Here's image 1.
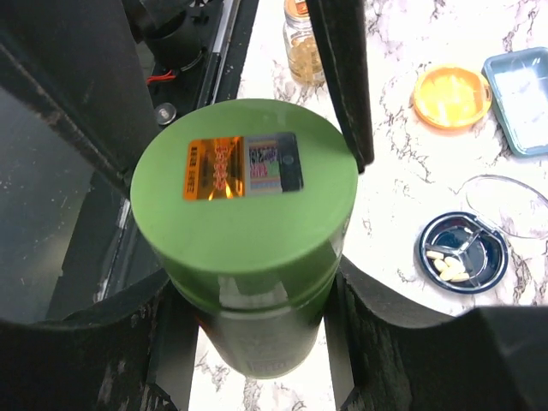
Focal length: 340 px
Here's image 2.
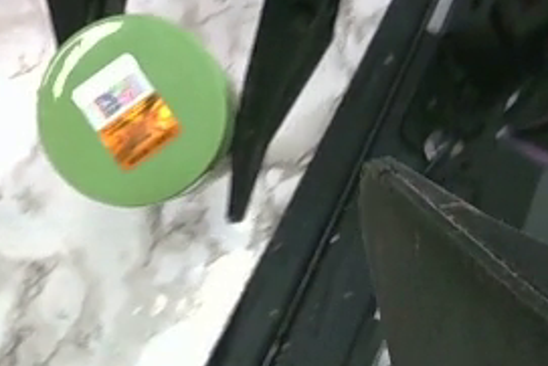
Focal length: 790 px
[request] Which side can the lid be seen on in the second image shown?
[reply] Left
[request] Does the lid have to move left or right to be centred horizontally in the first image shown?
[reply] Left
